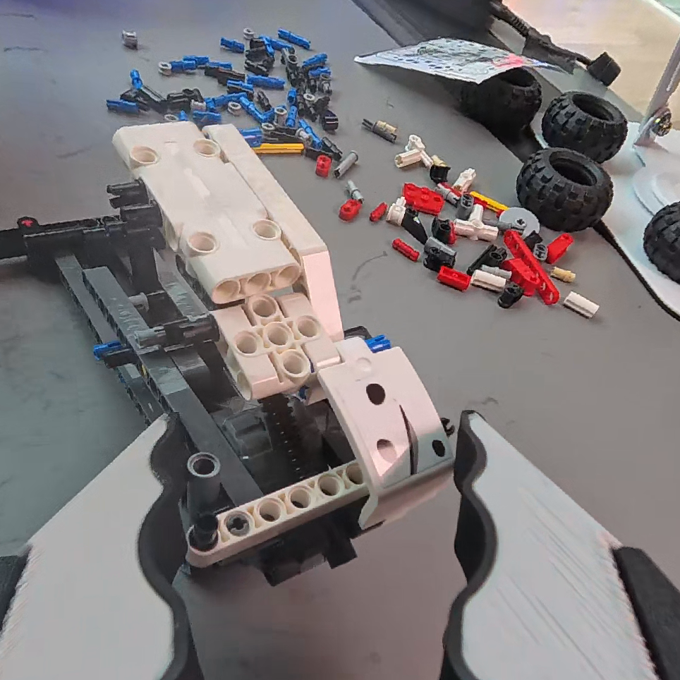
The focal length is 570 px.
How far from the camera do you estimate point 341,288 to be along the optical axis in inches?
11.17

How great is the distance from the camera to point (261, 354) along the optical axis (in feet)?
0.42

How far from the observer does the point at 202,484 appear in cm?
12.3

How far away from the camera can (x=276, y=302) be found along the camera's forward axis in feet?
0.45

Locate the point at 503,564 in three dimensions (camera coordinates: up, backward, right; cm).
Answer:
(-3.5, -8.2, 2.5)

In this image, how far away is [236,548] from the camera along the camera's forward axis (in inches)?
4.58

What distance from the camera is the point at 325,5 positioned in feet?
1.74

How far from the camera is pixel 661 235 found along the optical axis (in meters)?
0.35

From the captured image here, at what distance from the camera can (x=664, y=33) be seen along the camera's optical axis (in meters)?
3.61

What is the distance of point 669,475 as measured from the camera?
9.63 inches
